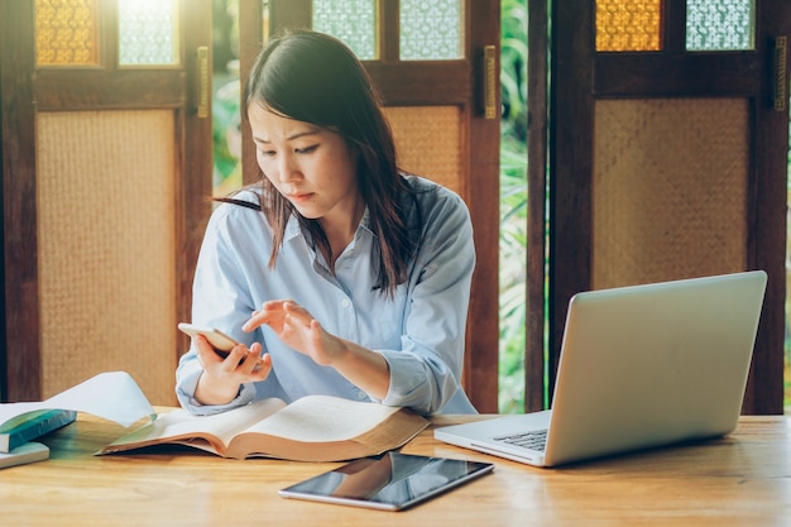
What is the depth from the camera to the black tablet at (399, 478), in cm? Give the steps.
Opposite edges: (279, 494), (493, 464)
Real span parallel to the image plane ≈ 26.1 cm
Span in the image = √((493 - 279)² + (494 - 464)²) = 216 px
Focal length ≈ 1760 px
Distance from the camera = focal length · real span / span in the image = 1760 · 26.1 / 216 = 212.7 cm
